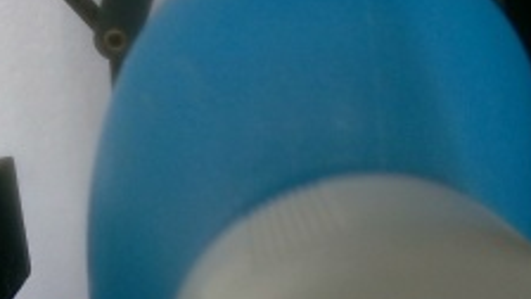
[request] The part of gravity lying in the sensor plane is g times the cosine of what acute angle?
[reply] 73 degrees
